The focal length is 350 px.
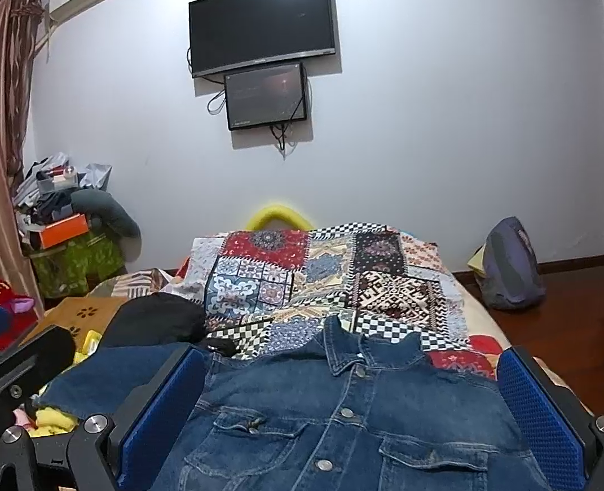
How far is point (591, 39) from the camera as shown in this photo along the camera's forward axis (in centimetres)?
124.6

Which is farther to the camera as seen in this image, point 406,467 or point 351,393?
point 351,393

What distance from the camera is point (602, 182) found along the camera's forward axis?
1.517m

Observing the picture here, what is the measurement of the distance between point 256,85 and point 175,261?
1108 millimetres

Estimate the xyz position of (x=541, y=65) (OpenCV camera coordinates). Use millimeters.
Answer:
(1266, -1011, 1373)

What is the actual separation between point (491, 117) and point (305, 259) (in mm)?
1294

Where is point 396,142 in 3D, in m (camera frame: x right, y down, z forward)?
(0.463, -0.518, 1.638)

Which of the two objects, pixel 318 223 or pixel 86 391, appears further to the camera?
pixel 318 223

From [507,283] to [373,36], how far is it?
1.386 m

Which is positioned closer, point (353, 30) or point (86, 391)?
point (86, 391)

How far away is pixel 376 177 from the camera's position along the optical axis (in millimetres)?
1713

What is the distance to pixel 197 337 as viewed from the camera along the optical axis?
70.1cm

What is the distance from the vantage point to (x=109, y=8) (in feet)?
5.019

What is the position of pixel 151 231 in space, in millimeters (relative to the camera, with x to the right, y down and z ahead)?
(-909, -88, 1954)

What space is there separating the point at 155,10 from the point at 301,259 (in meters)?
1.700

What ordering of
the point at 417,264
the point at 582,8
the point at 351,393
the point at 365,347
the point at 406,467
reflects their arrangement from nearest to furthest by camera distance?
the point at 406,467, the point at 351,393, the point at 365,347, the point at 417,264, the point at 582,8

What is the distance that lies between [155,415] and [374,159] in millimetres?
1719

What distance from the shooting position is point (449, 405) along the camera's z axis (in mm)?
433

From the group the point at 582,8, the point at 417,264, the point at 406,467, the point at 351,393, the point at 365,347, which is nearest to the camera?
the point at 406,467

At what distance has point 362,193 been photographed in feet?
5.737

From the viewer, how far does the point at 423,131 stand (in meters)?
1.602

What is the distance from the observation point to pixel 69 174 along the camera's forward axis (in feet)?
5.409

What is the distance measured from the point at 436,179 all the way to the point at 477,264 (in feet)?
1.621
